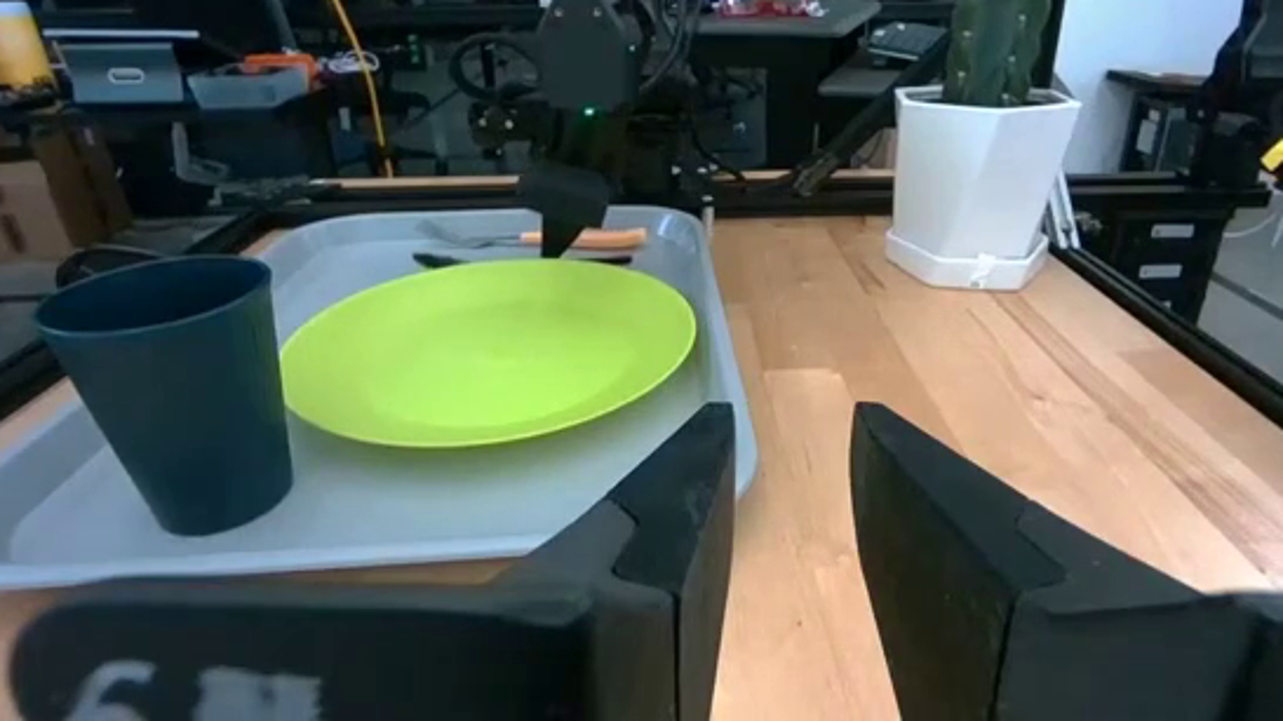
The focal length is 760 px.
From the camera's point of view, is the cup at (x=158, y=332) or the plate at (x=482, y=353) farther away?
plate
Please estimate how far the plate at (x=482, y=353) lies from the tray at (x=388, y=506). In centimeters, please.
14.4
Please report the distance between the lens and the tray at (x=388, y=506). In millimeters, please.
350
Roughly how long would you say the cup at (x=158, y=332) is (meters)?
0.119
